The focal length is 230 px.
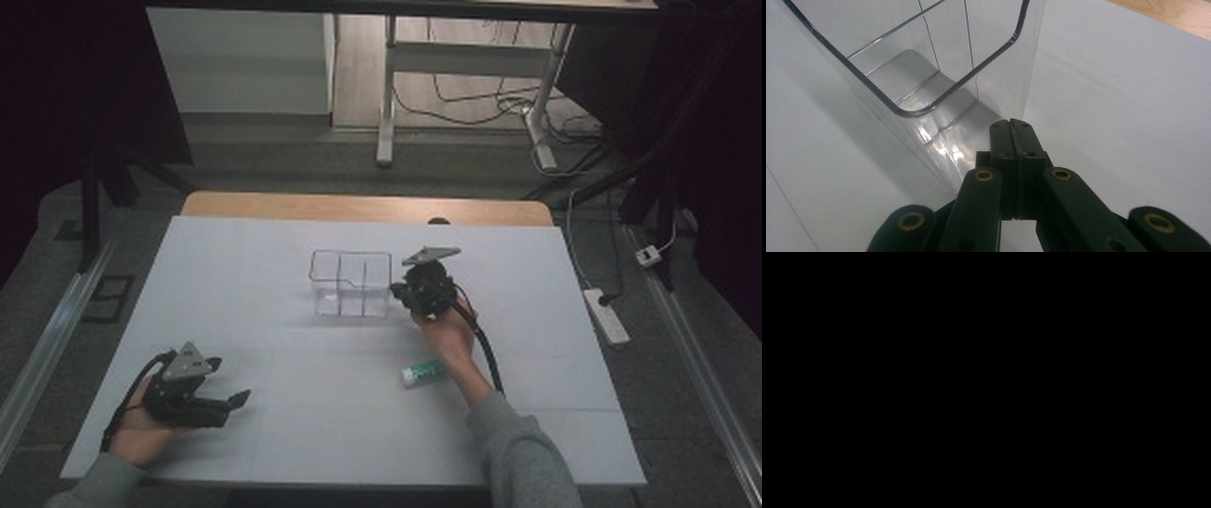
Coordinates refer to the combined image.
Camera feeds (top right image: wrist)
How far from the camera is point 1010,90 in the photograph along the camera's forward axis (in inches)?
6.67

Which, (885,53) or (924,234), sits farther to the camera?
(885,53)

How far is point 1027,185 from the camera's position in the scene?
7.7 centimetres

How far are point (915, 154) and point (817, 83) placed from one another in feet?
0.357

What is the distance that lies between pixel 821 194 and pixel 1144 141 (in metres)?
0.202

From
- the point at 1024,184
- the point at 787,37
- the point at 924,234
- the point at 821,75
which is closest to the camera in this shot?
the point at 924,234

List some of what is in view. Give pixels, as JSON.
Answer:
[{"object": "clear box", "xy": [924, 69]}]

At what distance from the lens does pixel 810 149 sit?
0.151 meters

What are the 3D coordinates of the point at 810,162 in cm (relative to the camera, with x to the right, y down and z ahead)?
(-11.4, 2.4, 14.6)

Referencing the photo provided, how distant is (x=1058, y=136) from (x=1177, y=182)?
71mm

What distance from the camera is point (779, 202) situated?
0.133 m

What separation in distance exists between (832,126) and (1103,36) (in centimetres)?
22.6

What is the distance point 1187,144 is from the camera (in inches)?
5.61

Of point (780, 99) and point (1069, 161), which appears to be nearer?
point (1069, 161)

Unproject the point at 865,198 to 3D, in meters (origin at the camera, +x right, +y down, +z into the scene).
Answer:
(-0.072, 0.043, 0.133)

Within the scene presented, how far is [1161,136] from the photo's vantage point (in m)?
0.146

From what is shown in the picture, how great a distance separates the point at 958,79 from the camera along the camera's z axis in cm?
18.0

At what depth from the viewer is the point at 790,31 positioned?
8.51 inches
